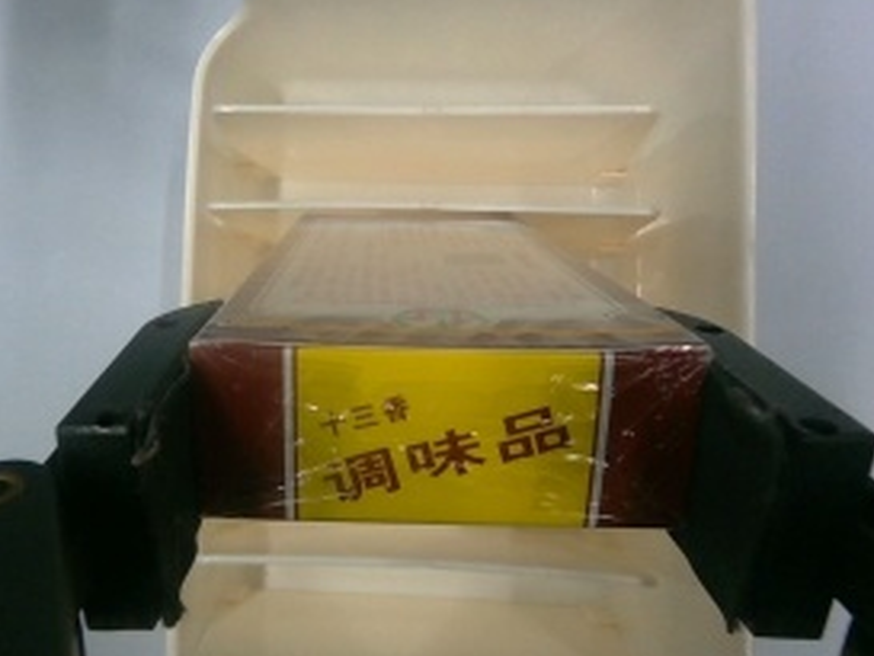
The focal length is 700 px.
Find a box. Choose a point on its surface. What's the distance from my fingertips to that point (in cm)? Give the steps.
Where the fingertips would meet: pixel (412, 363), depth ≈ 11.2 cm
Box: pixel (446, 382), depth ≈ 7.8 cm
Ahead = object depth - fingertip depth = 7.8 - 11.2 = -3.4 cm
Right of the fingertips ≈ 0.1 cm
Down from the fingertips ≈ 0.0 cm
Straight-line distance = √(ahead² + right² + down²) = √((-3.4)² + 0.1² + 0.0²) = 3.4 cm
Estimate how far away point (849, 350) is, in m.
0.242
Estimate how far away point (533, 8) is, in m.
0.195
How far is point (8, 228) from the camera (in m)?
0.266
